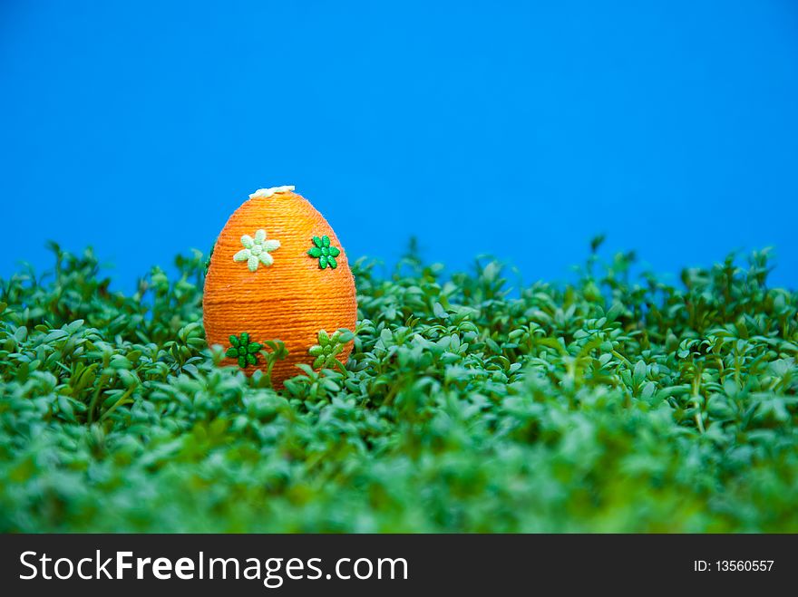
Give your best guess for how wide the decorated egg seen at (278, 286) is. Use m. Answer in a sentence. It measures about 0.047 m.
